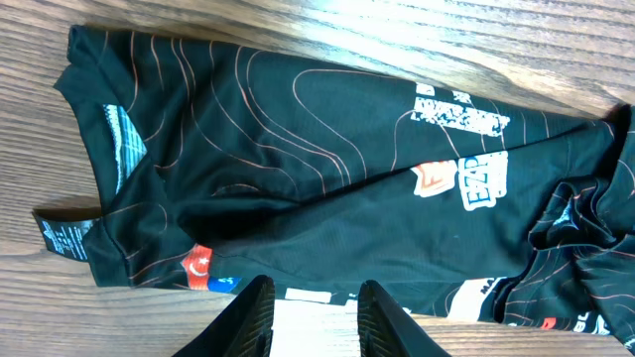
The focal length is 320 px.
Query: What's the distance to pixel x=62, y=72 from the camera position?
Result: approx. 6.0in
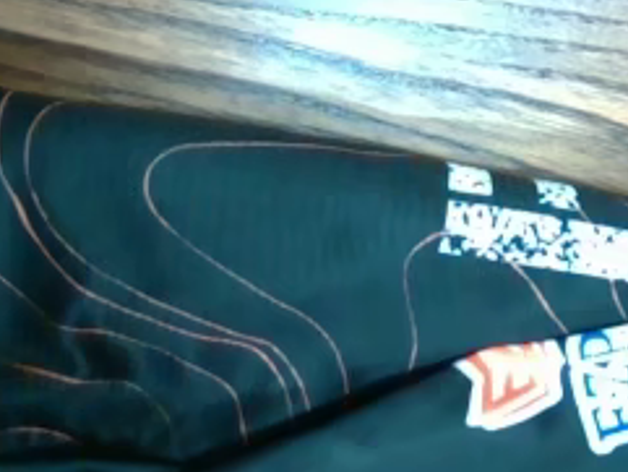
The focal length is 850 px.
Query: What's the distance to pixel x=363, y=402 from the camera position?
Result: approx. 7.6in
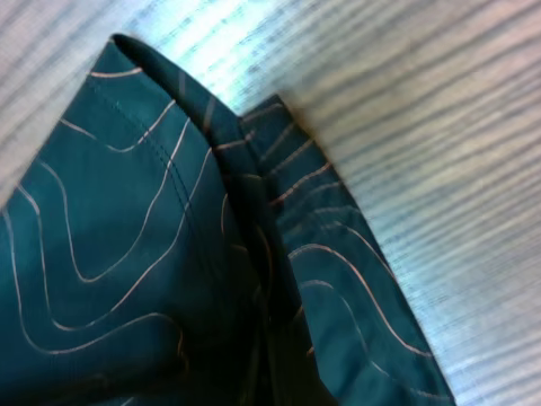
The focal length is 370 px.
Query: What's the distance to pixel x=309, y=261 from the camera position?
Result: approx. 6.7in
